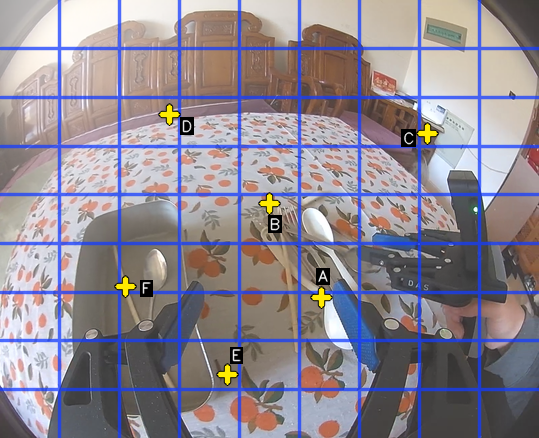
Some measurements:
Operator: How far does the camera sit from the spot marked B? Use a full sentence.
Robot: Seen from the camera, the spot marked B lies at a depth of 30.8 cm.
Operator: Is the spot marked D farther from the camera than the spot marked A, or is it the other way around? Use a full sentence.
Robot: Seen from the camera, of the spot marked D and the spot marked A the further one is the spot marked D.
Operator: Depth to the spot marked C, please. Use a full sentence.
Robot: The spot marked C appears at a camera distance of 116.0 cm.
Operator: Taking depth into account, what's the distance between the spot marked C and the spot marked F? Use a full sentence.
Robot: The spot marked F lies at a distance from the spot marked C of about 191.6 cm.
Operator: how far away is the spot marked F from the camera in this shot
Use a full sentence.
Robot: In camera coordinates, the spot marked F has a depth of 18.6 cm.
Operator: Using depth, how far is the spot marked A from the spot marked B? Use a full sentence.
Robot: Going straight from the spot marked A to the spot marked B covers 16.2 cm.
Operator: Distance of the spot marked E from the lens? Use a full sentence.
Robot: From the viewpoint of this photo, the spot marked E is 15.2 cm away.
